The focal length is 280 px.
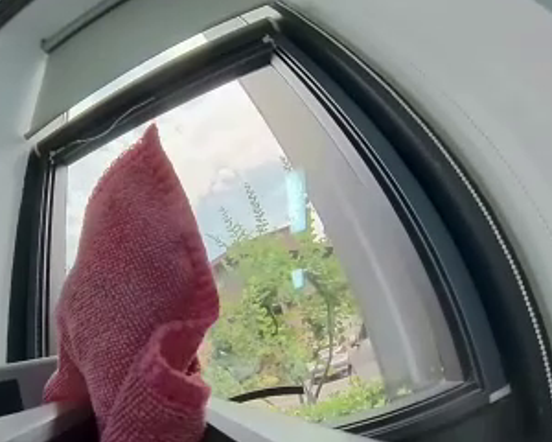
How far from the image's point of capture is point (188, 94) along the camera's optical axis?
0.668m

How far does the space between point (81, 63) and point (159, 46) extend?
0.325 metres

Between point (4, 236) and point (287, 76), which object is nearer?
point (4, 236)

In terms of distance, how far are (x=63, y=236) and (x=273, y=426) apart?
0.678 metres

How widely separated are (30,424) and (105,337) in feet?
0.114

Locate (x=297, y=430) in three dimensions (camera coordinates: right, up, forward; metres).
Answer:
(0.011, -0.058, 0.070)

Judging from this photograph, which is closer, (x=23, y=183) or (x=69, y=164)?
(x=23, y=183)

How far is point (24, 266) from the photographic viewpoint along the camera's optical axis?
40.3 centimetres

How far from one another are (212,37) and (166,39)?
0.115m

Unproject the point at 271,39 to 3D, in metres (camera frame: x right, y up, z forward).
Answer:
(0.017, 0.416, 0.629)

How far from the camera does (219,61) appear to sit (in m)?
0.618

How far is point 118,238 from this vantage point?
0.252ft

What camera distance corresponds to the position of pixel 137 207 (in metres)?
0.082

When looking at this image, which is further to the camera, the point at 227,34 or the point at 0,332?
the point at 227,34

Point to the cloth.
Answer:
(135,348)

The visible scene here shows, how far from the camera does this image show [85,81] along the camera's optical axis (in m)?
0.609

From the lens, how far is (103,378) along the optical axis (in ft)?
0.205

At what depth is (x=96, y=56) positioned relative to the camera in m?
0.677
